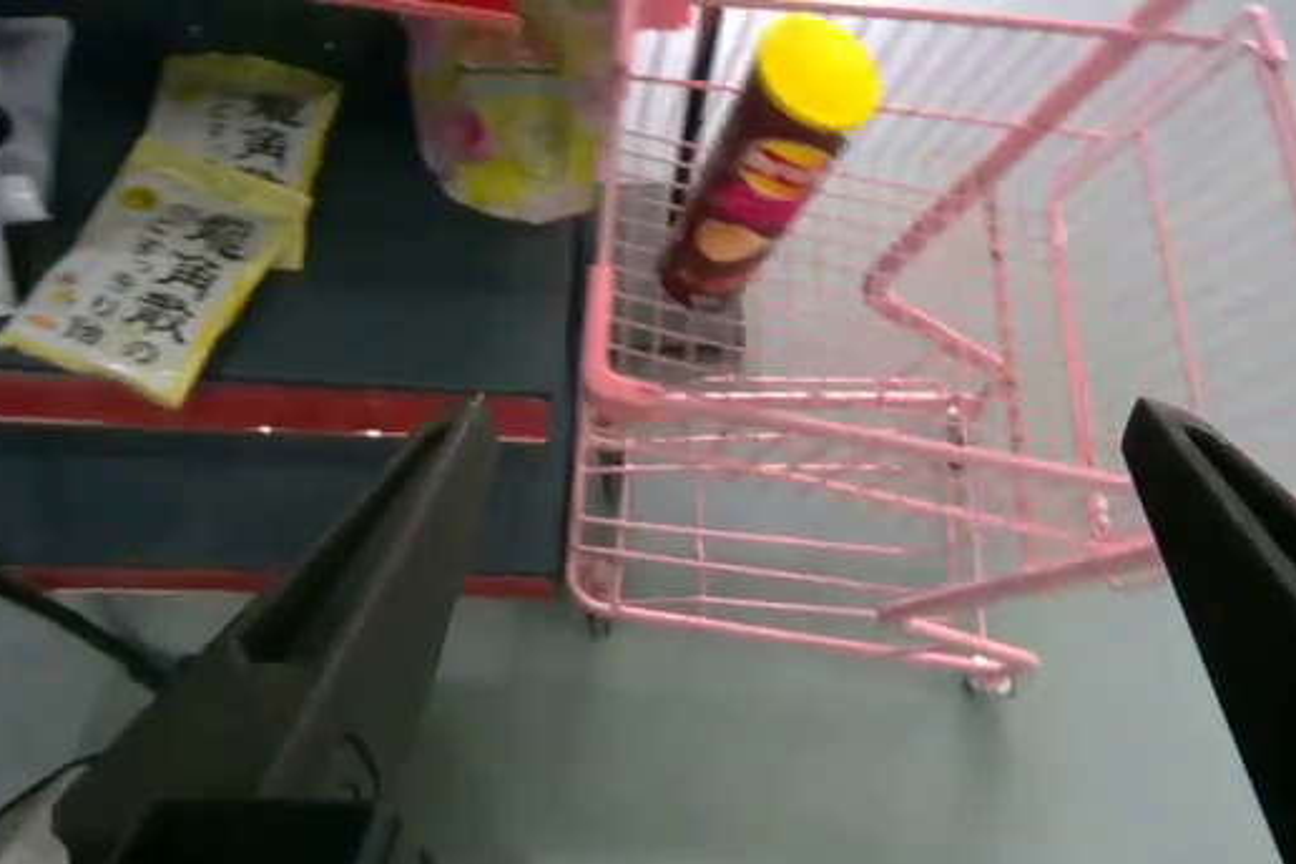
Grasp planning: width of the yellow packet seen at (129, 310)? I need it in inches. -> 4.9 inches
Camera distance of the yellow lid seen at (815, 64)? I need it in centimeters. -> 41.5 centimeters
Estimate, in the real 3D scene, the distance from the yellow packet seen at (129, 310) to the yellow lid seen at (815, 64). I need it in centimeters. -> 49.6 centimeters
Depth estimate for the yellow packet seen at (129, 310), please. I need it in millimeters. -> 573 millimeters
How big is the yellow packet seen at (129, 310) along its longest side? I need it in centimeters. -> 17.8 centimeters
